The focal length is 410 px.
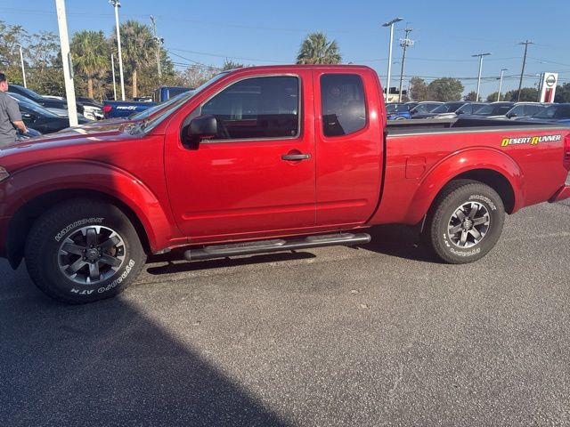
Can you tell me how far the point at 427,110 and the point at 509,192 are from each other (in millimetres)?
23232

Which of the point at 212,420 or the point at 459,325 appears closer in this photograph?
the point at 212,420

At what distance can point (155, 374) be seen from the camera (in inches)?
101

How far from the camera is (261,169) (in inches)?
138

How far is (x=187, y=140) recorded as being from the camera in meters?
3.36

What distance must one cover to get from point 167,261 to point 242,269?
2.70 ft

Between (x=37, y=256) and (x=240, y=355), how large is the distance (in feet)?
5.90

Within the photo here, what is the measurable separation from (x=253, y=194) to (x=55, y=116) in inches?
322

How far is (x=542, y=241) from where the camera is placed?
5023 millimetres

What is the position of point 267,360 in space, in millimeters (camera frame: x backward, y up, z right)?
(-2709, -972, -114)

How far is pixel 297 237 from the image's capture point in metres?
4.01

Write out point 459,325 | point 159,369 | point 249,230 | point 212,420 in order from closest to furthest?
point 212,420 < point 159,369 < point 459,325 < point 249,230

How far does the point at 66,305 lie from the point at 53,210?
805 millimetres

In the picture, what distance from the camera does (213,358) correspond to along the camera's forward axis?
274 cm

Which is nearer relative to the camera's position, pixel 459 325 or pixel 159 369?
pixel 159 369

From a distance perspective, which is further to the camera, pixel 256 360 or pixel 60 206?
pixel 60 206

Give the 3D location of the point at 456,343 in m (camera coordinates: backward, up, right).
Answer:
(-2.89, -0.92, 1.21)

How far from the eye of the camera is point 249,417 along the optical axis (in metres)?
2.22

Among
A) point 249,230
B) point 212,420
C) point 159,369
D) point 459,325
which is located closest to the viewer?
point 212,420

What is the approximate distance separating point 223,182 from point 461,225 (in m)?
2.48

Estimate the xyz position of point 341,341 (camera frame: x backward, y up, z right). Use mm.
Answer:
(-2922, -909, 402)

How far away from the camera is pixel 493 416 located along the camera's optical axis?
2.23m

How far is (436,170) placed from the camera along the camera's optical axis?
396cm
